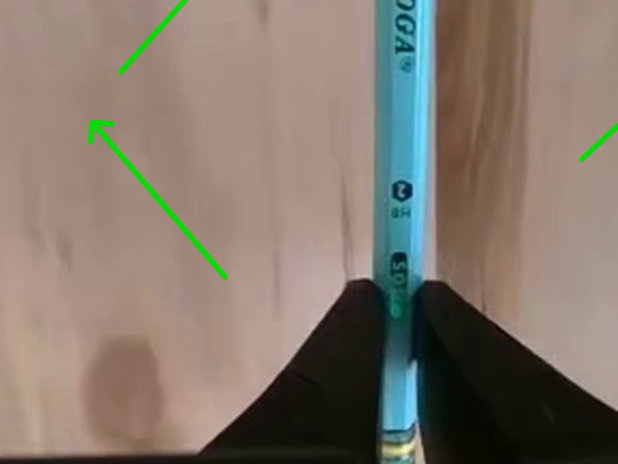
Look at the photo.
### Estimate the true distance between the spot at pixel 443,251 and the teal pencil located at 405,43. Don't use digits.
Five centimetres

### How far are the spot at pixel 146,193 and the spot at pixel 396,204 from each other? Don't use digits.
Six centimetres

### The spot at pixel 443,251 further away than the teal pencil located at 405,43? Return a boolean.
True

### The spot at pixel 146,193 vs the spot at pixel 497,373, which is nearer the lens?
The spot at pixel 497,373

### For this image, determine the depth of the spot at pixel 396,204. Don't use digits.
Ten centimetres

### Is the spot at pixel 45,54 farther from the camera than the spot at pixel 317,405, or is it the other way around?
The spot at pixel 45,54

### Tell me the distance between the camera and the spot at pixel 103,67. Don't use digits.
Thirteen centimetres

